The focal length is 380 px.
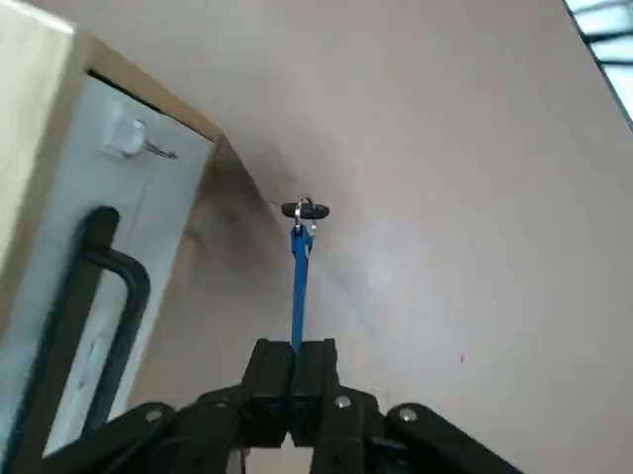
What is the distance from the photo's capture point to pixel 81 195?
6.57 inches

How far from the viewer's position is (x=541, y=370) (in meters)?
0.361

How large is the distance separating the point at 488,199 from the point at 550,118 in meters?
0.090

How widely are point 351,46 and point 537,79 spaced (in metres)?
0.167

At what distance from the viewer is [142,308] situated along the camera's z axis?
7.62 inches

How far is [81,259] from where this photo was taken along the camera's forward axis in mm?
180

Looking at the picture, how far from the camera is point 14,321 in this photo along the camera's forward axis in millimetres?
154

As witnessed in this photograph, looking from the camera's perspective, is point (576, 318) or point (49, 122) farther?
point (576, 318)

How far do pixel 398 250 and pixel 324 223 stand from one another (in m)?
0.071

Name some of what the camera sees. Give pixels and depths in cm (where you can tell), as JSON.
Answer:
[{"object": "blue key", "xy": [300, 285]}, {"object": "white mount", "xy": [127, 138], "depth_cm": 17.9}, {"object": "small metal ring", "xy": [299, 211]}, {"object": "hook", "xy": [158, 150], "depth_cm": 21.4}, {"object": "black handle", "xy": [121, 346], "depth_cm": 19.1}]

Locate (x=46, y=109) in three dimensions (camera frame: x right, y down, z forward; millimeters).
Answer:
(-95, -46, 132)

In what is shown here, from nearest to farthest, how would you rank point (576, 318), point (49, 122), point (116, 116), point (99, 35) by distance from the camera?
1. point (49, 122)
2. point (116, 116)
3. point (99, 35)
4. point (576, 318)

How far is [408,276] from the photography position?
0.351 m

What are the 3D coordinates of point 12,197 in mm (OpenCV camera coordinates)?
(-109, -15, 135)

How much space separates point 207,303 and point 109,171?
19.5cm

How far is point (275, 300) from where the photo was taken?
352 mm

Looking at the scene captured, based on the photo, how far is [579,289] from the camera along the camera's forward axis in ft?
1.161

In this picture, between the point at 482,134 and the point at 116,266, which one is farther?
the point at 482,134
